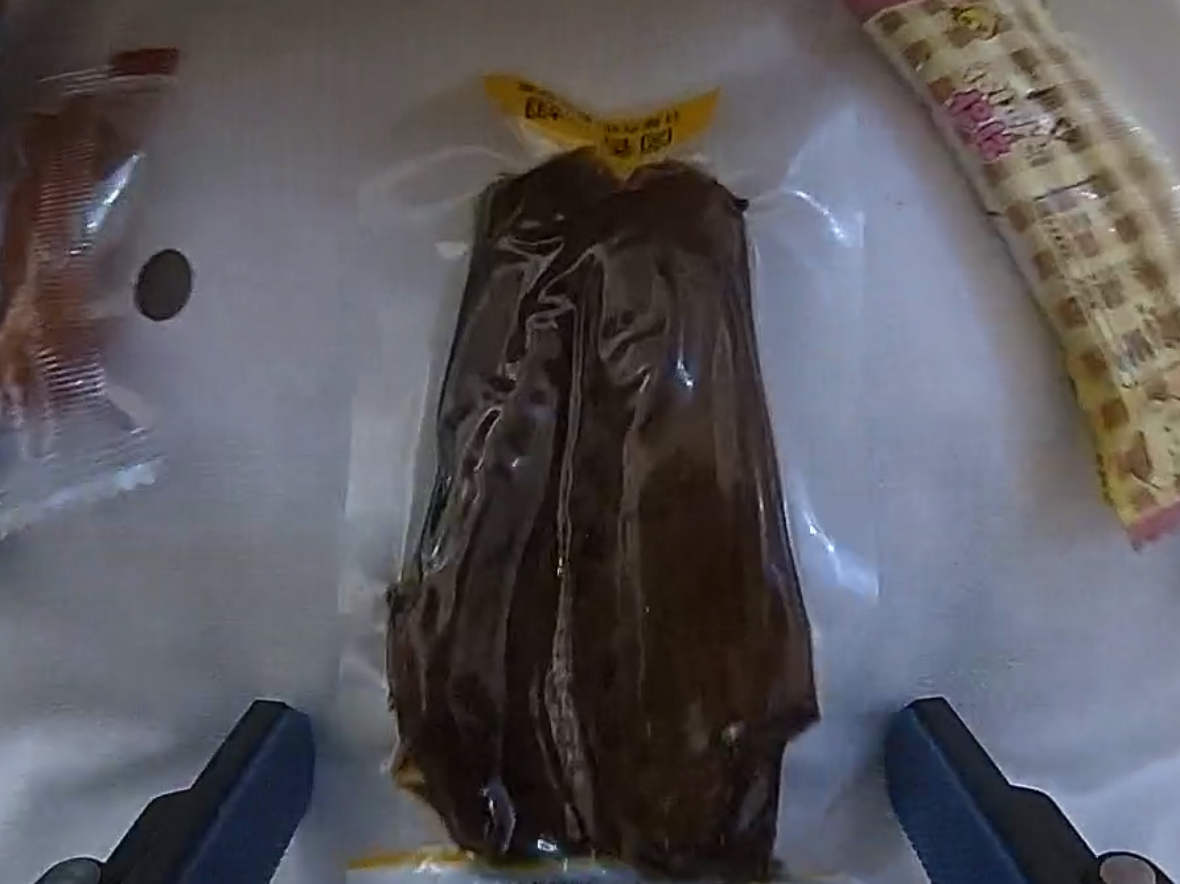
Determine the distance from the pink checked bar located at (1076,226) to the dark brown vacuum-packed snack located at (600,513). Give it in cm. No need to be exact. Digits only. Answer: 7
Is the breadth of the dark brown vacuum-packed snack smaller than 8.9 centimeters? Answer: Yes.
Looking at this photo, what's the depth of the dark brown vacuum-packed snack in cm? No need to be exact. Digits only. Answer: 9
